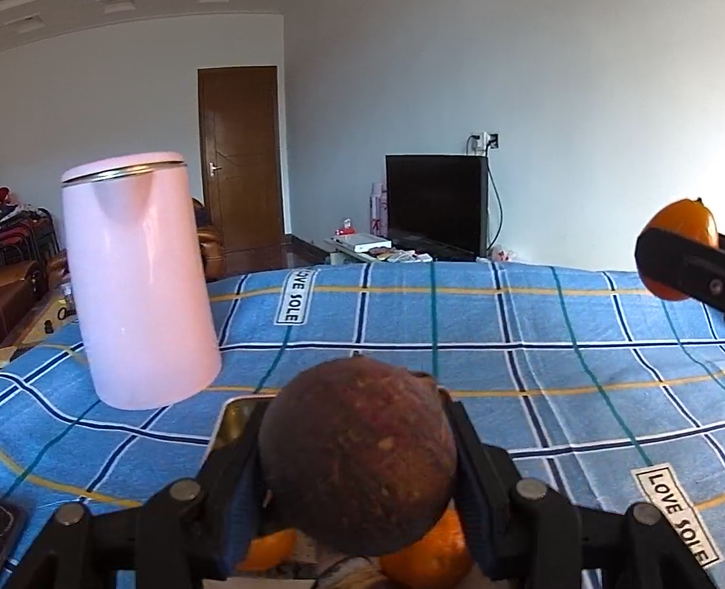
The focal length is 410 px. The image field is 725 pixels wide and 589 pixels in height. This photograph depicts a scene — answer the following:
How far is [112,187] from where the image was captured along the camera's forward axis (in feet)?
0.838

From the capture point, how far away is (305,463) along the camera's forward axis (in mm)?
74

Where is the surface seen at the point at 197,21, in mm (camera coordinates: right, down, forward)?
(-1734, -2925, 3318)

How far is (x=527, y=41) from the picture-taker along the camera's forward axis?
1.346m

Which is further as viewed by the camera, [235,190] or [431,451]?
[235,190]

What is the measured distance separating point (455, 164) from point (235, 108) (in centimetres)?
315.1

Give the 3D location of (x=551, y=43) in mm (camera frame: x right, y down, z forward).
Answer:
(747, -1001, 1251)

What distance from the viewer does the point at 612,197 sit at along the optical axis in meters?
1.223

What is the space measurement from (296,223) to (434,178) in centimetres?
272.1

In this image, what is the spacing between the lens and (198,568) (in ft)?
0.188

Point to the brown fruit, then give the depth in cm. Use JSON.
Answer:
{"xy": [358, 456], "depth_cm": 7.3}

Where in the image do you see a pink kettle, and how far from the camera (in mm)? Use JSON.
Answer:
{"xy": [139, 281], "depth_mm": 289}

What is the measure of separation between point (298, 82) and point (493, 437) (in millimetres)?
4102

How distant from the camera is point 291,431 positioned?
0.079 meters

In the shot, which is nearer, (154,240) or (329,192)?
(154,240)

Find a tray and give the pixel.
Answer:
[238,420]

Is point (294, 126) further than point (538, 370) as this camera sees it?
Yes

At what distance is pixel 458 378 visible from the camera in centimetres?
35.4

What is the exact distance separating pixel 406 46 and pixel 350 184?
1.213 metres

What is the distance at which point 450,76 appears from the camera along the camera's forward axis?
71.73 inches
